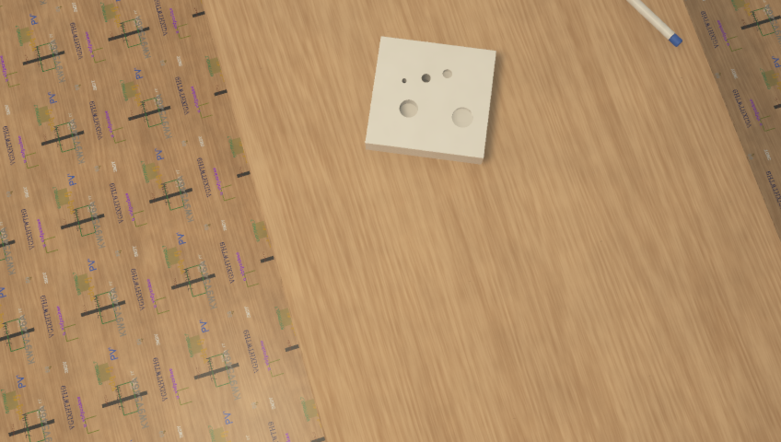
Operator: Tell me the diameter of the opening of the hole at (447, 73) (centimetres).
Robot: 1.1 centimeters.
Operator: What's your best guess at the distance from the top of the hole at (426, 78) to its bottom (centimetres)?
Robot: 1.9 centimeters.
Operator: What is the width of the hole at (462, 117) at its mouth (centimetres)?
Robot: 2.4 centimeters.
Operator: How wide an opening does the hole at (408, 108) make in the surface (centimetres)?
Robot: 2.2 centimeters.
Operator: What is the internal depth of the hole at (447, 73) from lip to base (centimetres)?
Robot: 0.6 centimeters.
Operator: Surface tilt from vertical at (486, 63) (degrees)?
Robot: 90°.
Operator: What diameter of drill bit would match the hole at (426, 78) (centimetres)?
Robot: 1.1 centimeters.
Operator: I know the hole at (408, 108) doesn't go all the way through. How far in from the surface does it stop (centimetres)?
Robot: 1.3 centimeters.
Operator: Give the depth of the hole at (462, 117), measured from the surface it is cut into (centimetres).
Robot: 0.6 centimeters.
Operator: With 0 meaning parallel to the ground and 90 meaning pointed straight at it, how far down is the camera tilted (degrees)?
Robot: 78°.
